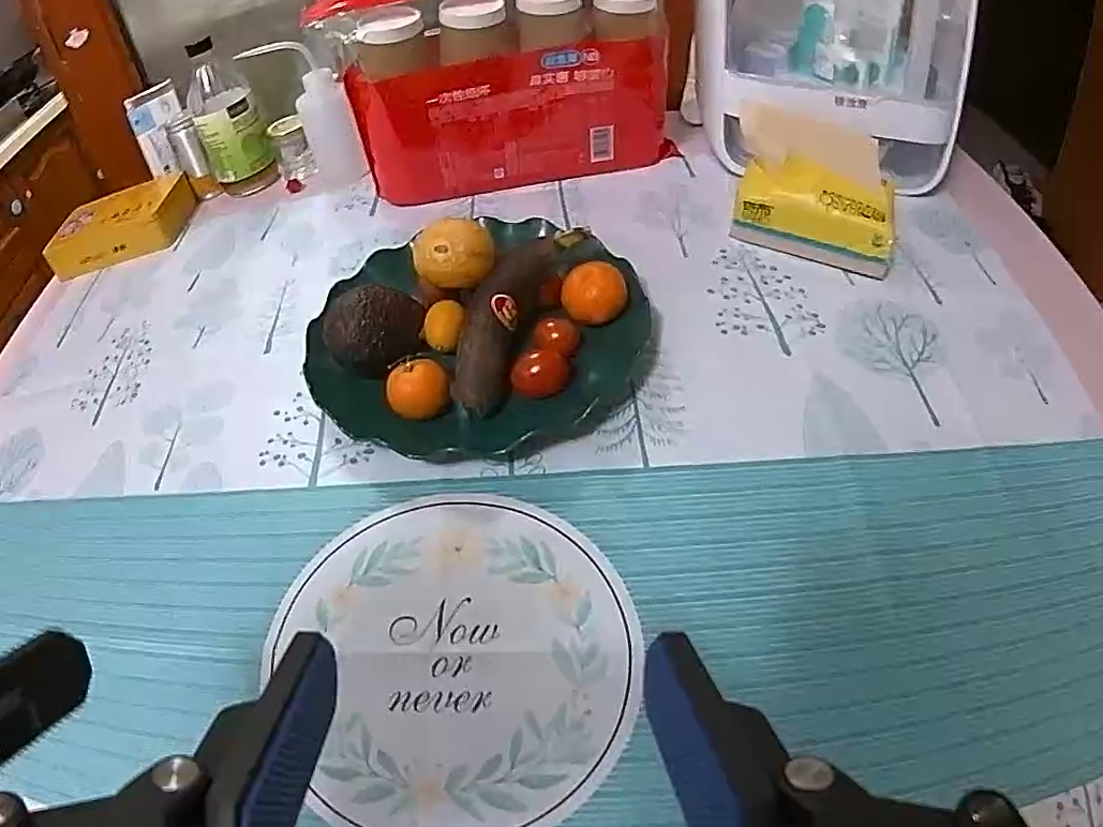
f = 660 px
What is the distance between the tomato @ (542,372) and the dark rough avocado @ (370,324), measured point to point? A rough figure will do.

~12 cm

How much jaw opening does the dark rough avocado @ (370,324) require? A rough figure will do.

~7 cm

